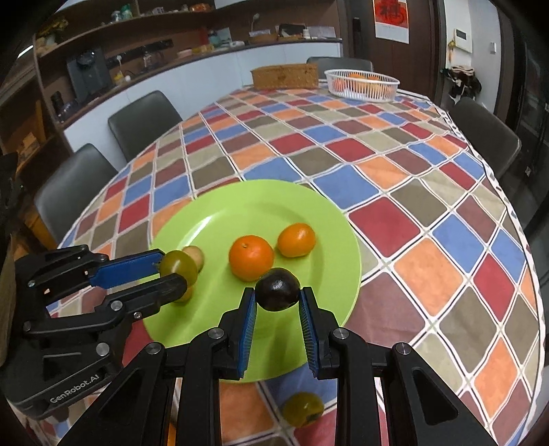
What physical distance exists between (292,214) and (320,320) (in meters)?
0.150

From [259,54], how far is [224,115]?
4.674 ft

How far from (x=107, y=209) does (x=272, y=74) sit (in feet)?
2.353

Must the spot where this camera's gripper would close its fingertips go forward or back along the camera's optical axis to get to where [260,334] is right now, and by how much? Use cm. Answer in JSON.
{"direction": "forward", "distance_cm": 2.2}

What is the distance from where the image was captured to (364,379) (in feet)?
0.168

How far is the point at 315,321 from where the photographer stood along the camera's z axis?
0.285 feet

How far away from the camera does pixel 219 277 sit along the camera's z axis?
195mm

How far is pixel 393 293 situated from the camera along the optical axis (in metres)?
0.165

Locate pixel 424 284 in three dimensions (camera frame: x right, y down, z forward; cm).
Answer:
(14.1, 4.7, 16.4)

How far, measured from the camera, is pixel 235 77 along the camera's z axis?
4.634 ft

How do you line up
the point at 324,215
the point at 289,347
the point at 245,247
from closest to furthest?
the point at 289,347 < the point at 245,247 < the point at 324,215

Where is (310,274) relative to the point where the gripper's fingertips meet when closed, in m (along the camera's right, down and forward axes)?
(0.028, -0.003, 0.054)

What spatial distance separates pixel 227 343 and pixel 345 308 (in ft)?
0.329

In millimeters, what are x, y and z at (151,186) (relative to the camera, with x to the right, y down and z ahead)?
(-236, -93, 336)

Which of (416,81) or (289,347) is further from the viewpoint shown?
(416,81)

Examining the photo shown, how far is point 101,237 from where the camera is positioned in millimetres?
272

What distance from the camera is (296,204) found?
0.745ft

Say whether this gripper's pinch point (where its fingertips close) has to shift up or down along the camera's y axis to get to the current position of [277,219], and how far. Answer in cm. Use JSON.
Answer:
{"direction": "up", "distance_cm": 5.5}

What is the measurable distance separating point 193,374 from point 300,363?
93mm

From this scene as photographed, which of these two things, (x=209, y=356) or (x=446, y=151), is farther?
(x=446, y=151)

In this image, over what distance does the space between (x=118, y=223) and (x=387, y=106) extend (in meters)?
0.720

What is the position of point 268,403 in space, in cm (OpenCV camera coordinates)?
(-0.7, 12.5, 12.3)

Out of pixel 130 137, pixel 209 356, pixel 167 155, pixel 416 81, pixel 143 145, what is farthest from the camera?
pixel 416 81

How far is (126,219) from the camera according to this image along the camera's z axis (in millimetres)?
287

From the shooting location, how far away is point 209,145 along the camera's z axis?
15.70 inches

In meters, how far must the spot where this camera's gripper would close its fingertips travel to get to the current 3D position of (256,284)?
0.020

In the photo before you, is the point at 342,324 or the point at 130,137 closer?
the point at 342,324
